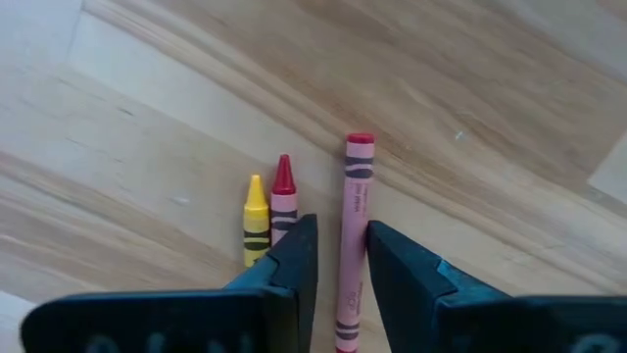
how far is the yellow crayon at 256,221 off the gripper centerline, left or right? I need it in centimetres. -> left by 3.1
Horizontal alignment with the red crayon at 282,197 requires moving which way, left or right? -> left
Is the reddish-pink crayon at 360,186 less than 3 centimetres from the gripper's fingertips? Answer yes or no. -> yes
